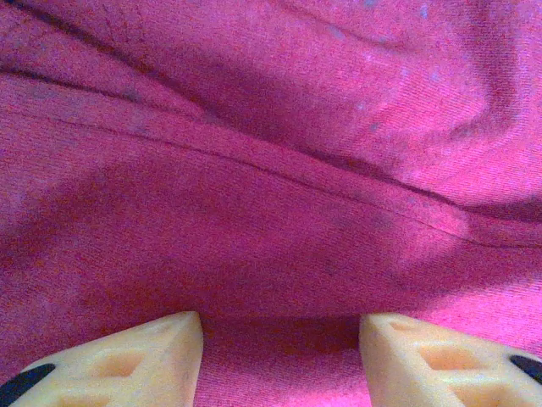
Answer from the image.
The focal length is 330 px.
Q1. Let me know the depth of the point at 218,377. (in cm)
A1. 9.2

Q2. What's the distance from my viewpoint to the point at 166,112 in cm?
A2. 8.1

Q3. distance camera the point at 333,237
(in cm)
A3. 9.3

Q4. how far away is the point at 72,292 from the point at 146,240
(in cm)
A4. 2.1

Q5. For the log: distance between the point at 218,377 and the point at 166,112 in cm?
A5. 7.3

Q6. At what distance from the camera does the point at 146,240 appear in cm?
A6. 8.3

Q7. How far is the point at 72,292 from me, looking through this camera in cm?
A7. 8.0

